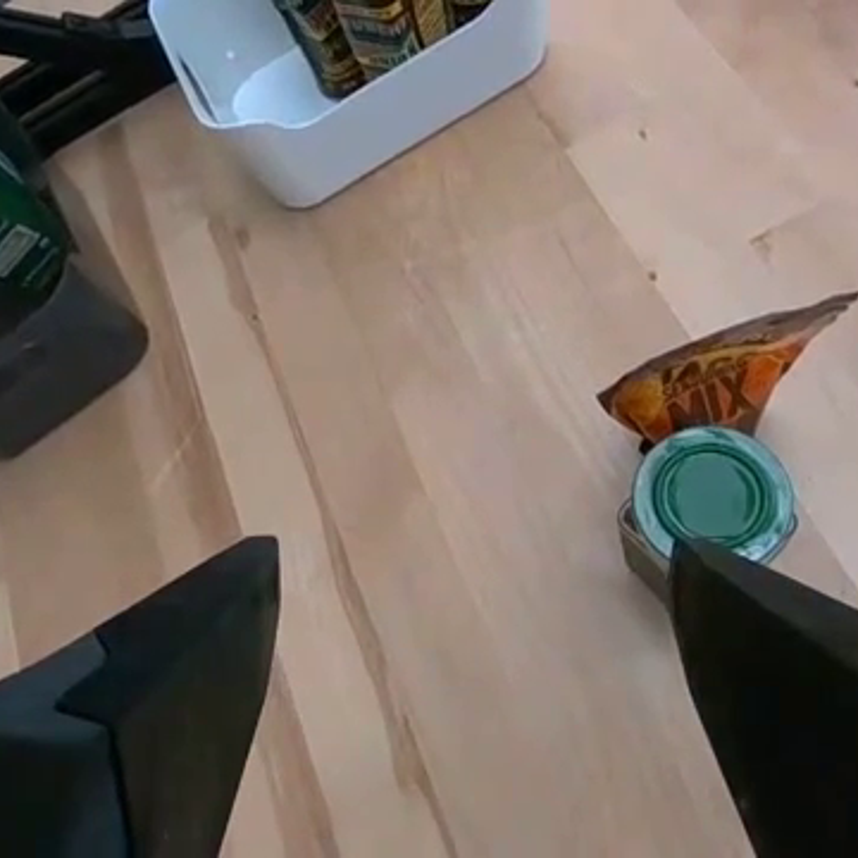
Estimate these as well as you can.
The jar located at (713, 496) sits 0.140 m from the gripper's fingertips.
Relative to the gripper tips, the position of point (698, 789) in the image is lower.
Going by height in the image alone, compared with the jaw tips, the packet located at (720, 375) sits higher.
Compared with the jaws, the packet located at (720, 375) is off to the right.
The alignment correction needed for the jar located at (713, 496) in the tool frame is 0.080 m right and 0.041 m down.
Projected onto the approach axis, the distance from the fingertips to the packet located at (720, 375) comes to 0.174 m.
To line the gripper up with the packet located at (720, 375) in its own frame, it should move 0.105 m right and 0.024 m down.
